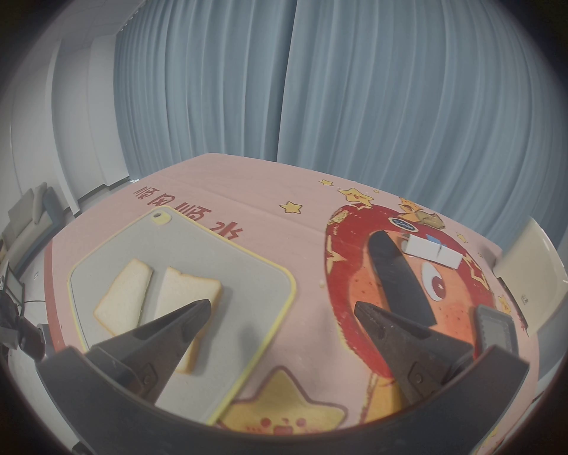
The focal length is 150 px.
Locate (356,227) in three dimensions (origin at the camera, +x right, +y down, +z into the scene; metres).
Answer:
(0.115, 0.001, 0.230)

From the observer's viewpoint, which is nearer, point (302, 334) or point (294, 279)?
point (302, 334)

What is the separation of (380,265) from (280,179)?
0.270m

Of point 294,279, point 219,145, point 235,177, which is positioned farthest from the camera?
point 219,145

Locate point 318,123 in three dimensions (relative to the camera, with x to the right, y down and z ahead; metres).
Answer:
(0.191, -0.560, 0.720)

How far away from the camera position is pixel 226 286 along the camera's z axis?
134 millimetres

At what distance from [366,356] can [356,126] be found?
0.909 meters

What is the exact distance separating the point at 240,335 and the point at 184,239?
13.2cm

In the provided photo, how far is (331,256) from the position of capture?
0.590ft

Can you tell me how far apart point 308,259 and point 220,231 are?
0.384 ft

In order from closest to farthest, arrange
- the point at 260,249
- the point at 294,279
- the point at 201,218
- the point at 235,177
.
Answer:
the point at 294,279
the point at 260,249
the point at 201,218
the point at 235,177

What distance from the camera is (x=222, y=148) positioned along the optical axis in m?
1.051

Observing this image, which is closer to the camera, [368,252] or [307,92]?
[368,252]

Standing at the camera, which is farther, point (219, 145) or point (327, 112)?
point (219, 145)

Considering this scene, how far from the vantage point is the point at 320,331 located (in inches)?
4.42

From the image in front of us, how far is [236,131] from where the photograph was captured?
0.928 metres

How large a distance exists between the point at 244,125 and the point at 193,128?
0.555 meters

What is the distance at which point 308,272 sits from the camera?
158mm

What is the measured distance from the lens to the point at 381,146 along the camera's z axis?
2.223 feet

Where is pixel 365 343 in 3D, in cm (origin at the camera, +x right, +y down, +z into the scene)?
(7.1, 10.0, 10.3)

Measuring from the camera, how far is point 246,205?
24.6 centimetres

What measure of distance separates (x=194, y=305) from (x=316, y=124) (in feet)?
3.019

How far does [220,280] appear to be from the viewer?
136mm
